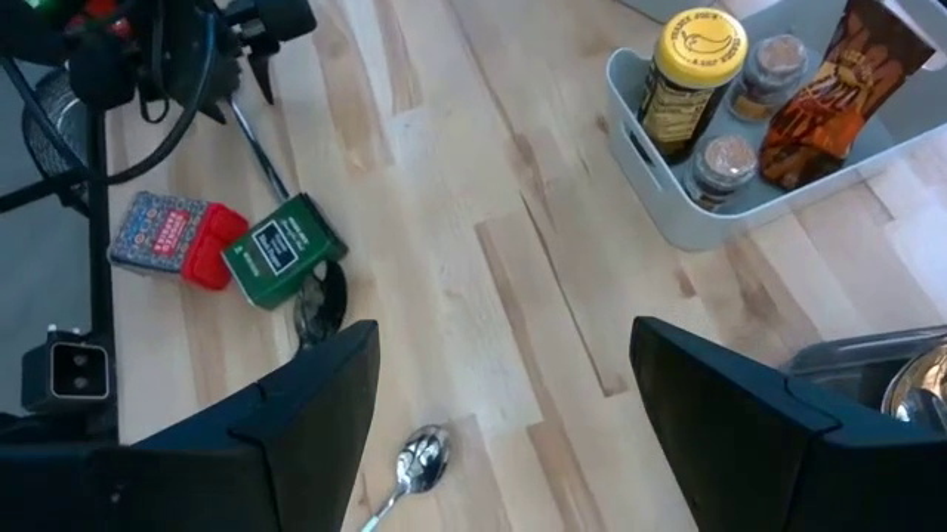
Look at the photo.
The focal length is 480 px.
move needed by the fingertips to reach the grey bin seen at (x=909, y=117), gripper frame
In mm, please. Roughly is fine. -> right 291, up 34, forward 248
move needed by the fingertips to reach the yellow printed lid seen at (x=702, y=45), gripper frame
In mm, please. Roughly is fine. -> right 123, up 77, forward 208
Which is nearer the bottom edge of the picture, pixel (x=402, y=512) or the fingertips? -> pixel (x=402, y=512)
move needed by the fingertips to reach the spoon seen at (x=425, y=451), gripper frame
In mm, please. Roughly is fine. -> left 41, down 171, forward 156
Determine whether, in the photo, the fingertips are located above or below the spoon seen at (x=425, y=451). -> above
